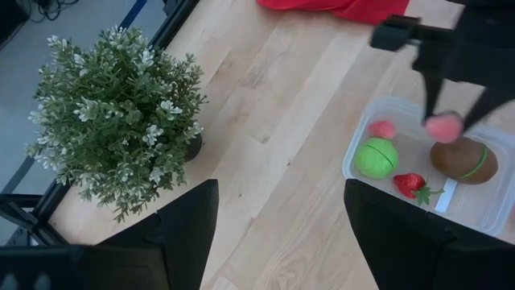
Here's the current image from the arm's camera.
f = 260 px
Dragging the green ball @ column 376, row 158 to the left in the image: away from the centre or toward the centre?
Toward the centre.
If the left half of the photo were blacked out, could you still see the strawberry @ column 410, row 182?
Yes.
